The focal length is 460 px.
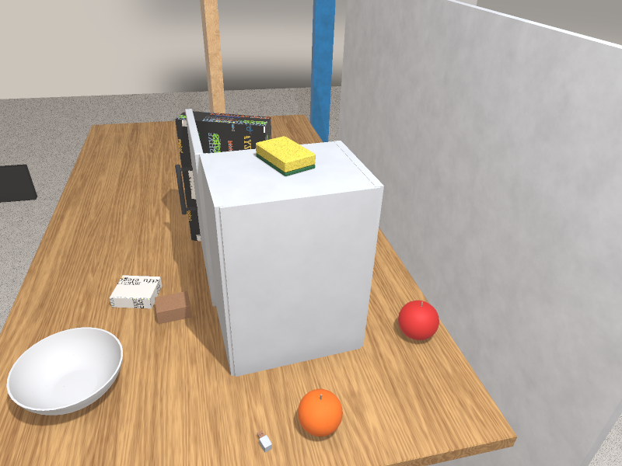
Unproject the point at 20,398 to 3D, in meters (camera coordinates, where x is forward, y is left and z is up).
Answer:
(0.714, 0.448, -0.256)

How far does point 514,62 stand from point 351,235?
487 millimetres

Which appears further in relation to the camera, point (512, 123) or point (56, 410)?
point (512, 123)

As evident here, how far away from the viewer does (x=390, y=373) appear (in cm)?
81.9

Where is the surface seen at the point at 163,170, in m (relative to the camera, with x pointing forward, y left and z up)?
(1.472, 0.468, 0.199)

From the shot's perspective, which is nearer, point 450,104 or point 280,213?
point 280,213

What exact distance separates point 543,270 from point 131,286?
80.8 cm

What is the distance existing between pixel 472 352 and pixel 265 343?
1.956 feet

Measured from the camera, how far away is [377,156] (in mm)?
1619

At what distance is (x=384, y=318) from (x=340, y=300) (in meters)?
0.19

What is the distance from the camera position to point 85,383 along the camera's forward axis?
779 mm

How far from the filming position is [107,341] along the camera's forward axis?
0.81m

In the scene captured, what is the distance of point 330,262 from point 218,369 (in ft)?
0.94

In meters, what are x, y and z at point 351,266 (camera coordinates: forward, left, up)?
(0.749, -0.065, -0.055)

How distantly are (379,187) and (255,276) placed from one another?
227mm

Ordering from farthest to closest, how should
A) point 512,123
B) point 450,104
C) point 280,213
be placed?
point 450,104
point 512,123
point 280,213

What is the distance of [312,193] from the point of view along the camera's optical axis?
25.99 inches

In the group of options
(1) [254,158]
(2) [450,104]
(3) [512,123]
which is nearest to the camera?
(1) [254,158]

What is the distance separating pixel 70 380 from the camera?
30.85 inches

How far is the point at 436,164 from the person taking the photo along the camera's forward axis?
3.973 feet

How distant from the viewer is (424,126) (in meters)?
1.25

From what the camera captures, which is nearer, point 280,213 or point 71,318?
point 280,213

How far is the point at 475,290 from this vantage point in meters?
1.09
